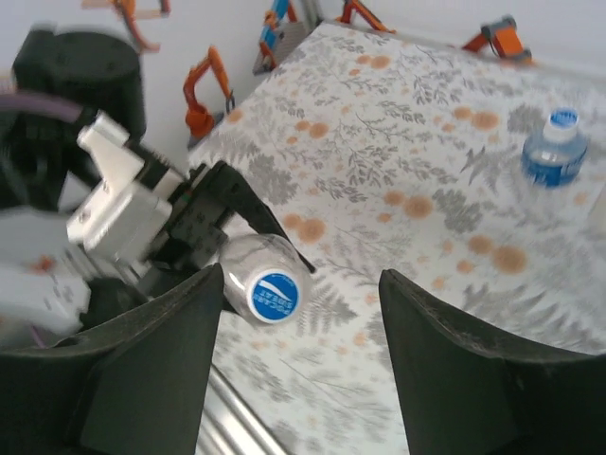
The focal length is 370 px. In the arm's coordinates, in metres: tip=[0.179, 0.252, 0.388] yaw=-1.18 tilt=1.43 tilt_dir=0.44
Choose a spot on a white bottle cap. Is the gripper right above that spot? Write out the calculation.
White bottle cap: at (561, 130)
Where the gripper would land: (405, 395)
Offset right in the picture: about 0.211 m
Offset up in the picture: about 0.232 m
Picture right, in the arm's axes = (cos(yaw), sin(yaw)) = (cos(-1.18), sin(-1.18)) = (0.381, -0.925)
Picture up, in the arm's axes = (-sin(yaw), cos(yaw)) = (0.925, 0.381)
Move = offset right * picture right + offset up * picture up = 0.211 * (0.381, -0.925) + 0.232 * (0.925, 0.381) = (0.295, -0.107) m
New position = tip + move = (0.179, 0.252) + (0.295, -0.107) = (0.474, 0.145) m
Distance to move = sqrt(0.295^2 + (-0.107)^2) = 0.314 m
Lined up (within 0.02 m)? 0.314 >= 0.02, so no
